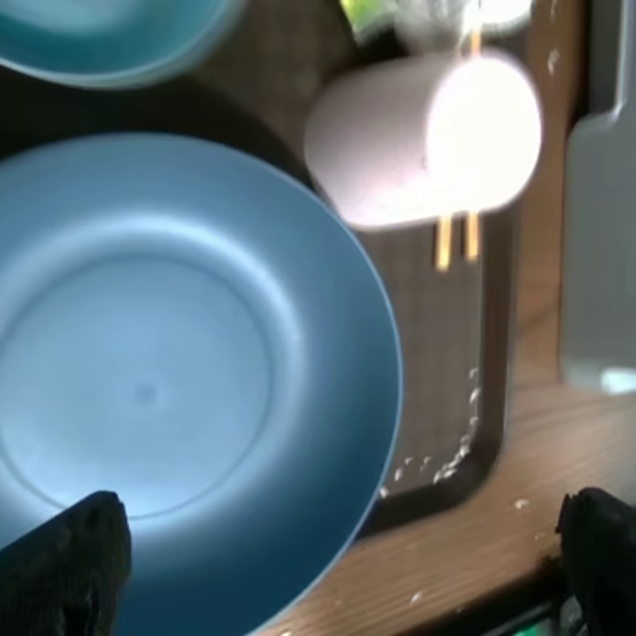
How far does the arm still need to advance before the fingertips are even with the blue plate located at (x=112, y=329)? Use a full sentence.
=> The remaining forward travel before the fingers are even with the blue plate located at (x=112, y=329) is 140 mm.
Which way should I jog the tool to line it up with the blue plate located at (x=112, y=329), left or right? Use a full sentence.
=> The side of the gripper that the blue plate located at (x=112, y=329) is on is the left.
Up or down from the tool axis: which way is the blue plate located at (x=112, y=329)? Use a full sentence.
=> In the gripper's own frame, pointing straight at the blue plate located at (x=112, y=329) requires the gripper to move down.
